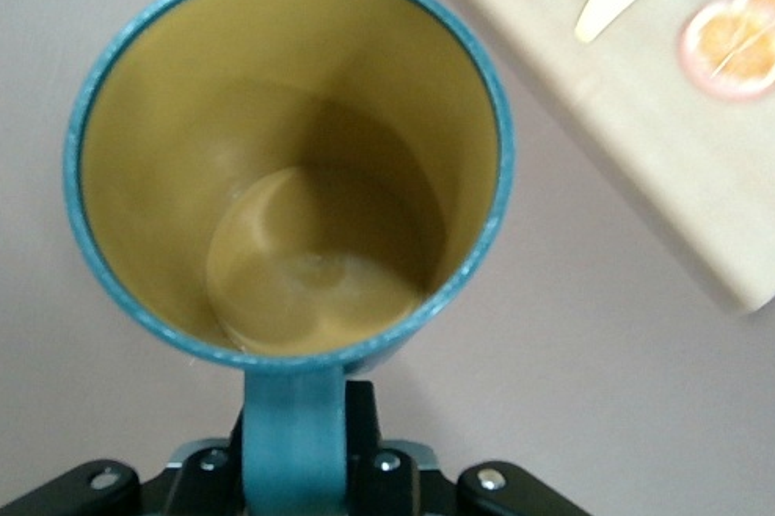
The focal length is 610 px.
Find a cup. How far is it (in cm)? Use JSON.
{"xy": [287, 163], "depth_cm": 17.8}
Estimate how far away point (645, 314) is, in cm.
31.3
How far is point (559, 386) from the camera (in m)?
0.30
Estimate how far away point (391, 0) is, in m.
0.12
